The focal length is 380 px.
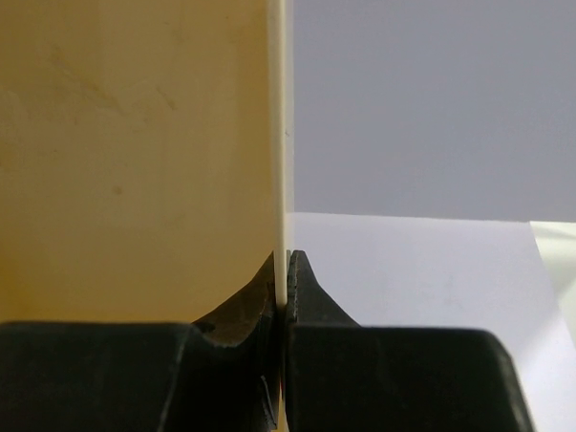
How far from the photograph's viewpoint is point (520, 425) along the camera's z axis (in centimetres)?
2.8

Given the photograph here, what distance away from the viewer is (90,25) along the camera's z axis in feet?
0.473

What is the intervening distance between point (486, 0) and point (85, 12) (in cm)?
44.4

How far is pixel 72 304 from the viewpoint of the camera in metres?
0.200

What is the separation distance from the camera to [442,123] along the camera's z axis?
22.32 inches

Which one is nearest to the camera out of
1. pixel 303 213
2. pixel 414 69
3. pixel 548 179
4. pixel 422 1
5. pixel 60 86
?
pixel 60 86

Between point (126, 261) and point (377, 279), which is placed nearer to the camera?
point (126, 261)

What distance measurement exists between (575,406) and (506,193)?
358 millimetres

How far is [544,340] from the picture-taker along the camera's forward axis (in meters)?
0.615

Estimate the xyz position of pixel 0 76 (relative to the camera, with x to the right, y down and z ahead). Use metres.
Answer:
(-0.115, -0.056, 0.152)

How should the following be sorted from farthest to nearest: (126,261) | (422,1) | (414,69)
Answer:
(414,69), (422,1), (126,261)

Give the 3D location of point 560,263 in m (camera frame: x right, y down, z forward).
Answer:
(0.561, 0.098, 0.745)

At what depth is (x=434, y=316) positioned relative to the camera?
65.6 cm

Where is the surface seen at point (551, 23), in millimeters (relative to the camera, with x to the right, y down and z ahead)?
(309, -225, 420)

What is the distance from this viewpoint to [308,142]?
2.076 feet

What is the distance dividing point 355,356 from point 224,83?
0.465 ft

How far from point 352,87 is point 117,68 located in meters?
0.440

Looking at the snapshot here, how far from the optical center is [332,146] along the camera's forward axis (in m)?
0.639

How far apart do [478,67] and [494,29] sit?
52 mm

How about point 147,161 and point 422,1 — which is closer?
point 147,161

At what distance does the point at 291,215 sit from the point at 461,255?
34.5 cm

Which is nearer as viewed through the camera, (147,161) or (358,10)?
(147,161)

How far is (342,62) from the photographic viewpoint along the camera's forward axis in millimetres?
507
